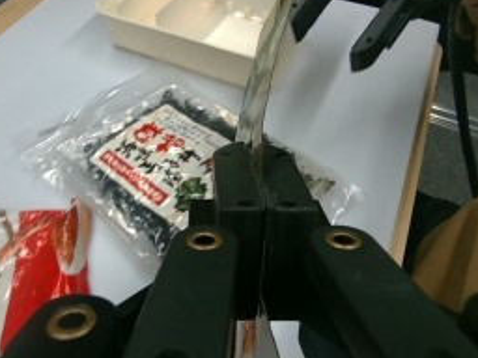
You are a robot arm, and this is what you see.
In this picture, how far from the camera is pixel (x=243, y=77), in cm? 43.5 centimetres
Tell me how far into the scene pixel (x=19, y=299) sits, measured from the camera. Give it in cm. 28.9 centimetres
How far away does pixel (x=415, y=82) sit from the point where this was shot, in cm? 47.4 centimetres
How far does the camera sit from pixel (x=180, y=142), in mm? 376 millimetres
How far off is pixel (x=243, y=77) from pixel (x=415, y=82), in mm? 200 millimetres
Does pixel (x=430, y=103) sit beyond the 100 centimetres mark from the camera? no
